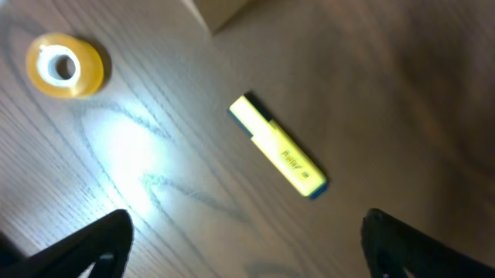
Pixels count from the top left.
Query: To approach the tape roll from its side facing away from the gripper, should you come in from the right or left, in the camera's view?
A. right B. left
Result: B.
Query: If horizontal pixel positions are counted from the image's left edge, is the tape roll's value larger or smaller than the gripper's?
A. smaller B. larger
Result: A.
